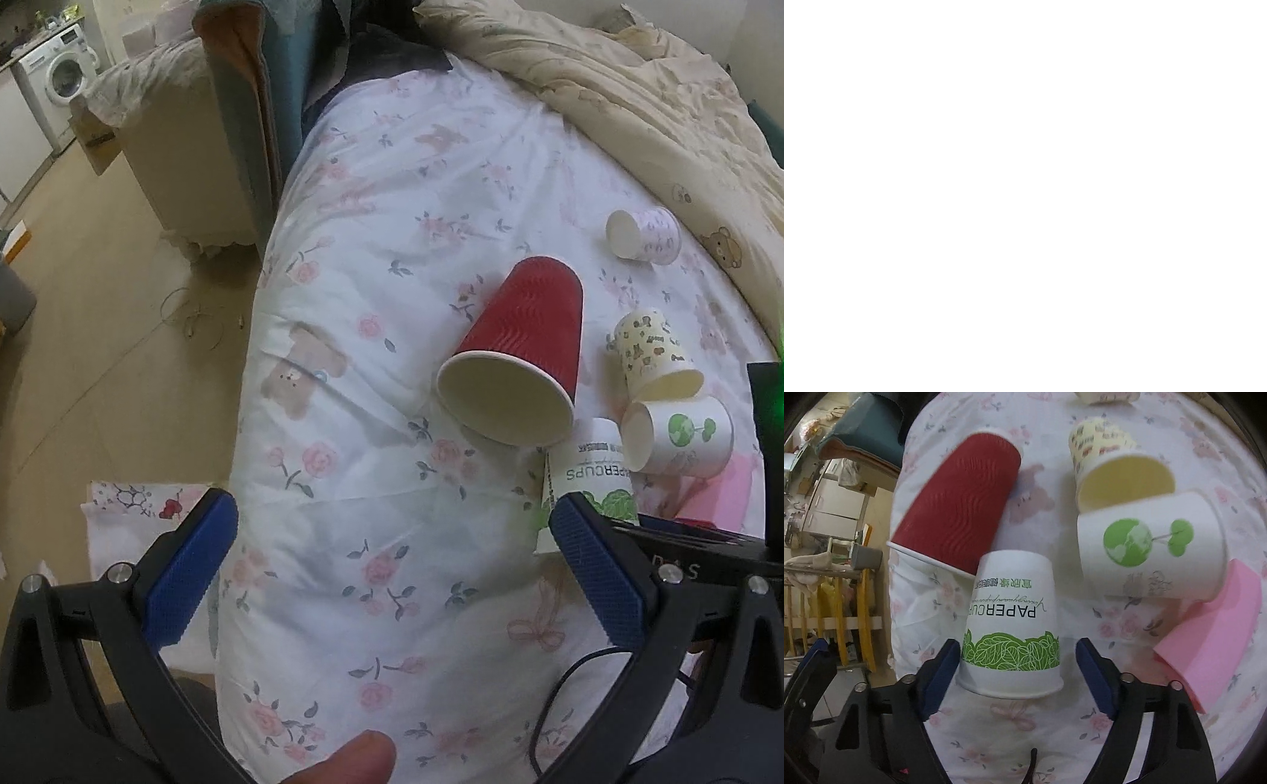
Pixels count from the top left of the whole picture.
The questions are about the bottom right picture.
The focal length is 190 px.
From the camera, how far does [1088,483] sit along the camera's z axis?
0.273 feet

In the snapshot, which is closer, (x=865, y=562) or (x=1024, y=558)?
(x=1024, y=558)

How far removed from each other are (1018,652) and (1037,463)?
0.167 meters

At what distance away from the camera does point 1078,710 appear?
0.423 feet

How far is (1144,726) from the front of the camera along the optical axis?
10.3 cm

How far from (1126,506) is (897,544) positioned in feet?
0.450

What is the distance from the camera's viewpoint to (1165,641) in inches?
3.38

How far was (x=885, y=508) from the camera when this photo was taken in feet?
3.936

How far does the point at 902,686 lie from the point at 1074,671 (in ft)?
0.394

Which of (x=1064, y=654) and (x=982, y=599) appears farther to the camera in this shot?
(x=1064, y=654)

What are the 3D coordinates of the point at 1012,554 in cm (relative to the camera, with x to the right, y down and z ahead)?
(-0.3, -2.2, 10.6)

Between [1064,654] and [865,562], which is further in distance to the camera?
[865,562]

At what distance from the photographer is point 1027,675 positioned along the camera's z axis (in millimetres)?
87

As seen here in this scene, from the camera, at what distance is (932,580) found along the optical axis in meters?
0.193

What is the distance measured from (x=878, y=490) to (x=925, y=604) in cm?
217.6

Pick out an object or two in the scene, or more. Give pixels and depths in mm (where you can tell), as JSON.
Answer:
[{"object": "green tree", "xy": [1125, 543], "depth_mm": 74}, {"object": "pink block", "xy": [1212, 639]}, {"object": "yellow patterned cup", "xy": [1110, 470], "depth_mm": 71}, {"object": "red ribbed cup", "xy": [959, 509], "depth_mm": 110}]

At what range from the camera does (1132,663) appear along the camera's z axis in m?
0.116

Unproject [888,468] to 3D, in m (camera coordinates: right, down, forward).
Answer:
(-0.275, -0.265, 0.252)
